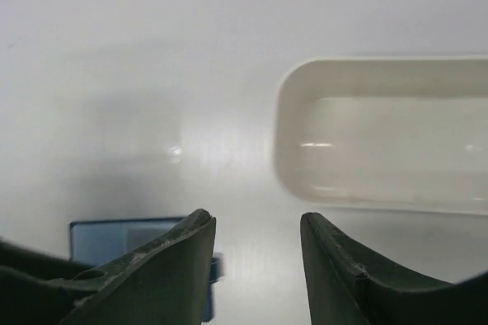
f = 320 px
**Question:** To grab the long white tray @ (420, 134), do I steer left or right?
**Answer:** Right, that's it.

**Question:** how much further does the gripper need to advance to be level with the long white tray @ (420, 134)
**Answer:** Estimated 4.9 inches.

